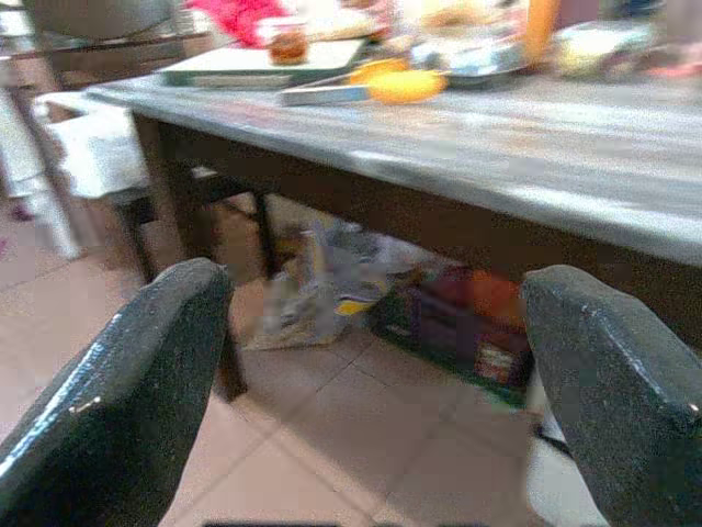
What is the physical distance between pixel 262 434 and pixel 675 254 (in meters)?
0.892

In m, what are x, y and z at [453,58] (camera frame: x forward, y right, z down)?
(0.559, 0.128, -0.247)

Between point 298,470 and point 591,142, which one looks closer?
point 591,142

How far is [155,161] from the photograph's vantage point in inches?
27.78

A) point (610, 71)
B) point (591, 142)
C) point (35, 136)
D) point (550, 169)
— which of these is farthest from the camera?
point (35, 136)

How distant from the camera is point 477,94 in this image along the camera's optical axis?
53.8 centimetres

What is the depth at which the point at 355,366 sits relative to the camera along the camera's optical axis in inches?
43.51

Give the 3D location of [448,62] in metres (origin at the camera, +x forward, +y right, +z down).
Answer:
(0.563, 0.122, -0.244)

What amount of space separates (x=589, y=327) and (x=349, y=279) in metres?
0.987

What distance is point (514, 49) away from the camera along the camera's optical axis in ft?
1.844

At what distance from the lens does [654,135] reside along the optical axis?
0.393 meters

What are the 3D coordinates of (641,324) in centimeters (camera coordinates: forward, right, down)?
(6.9, 4.5, 1.1)

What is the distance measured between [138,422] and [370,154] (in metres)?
0.328

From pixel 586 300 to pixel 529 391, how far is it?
3.283 ft

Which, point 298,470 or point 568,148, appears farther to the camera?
point 298,470

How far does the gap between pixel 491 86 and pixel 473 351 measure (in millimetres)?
632

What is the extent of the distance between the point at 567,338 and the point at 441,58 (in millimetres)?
559

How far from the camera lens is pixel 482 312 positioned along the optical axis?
0.974 m

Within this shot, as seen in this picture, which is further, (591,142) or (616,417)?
(591,142)

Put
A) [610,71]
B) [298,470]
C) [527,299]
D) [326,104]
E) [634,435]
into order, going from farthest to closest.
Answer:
1. [298,470]
2. [610,71]
3. [326,104]
4. [527,299]
5. [634,435]

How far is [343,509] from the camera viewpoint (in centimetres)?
82.9

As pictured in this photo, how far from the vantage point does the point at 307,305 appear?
3.419 feet

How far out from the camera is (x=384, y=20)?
93.8 centimetres
